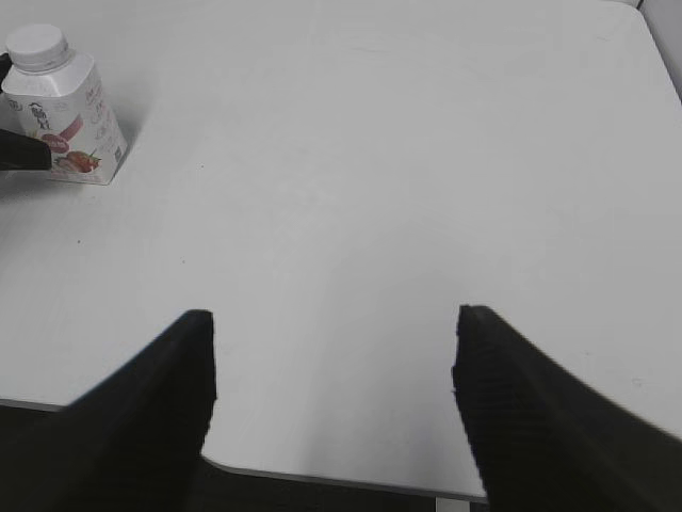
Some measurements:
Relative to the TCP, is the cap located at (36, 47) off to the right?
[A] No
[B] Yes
[A]
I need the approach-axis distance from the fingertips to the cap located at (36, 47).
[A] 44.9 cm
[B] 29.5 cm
[B]
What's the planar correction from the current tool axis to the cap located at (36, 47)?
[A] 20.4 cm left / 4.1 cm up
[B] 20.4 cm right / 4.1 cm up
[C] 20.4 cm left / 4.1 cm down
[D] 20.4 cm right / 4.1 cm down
[A]
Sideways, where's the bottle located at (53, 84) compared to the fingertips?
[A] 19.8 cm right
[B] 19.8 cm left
[B]
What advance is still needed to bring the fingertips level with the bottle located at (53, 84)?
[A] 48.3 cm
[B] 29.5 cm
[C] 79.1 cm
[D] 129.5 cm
[B]
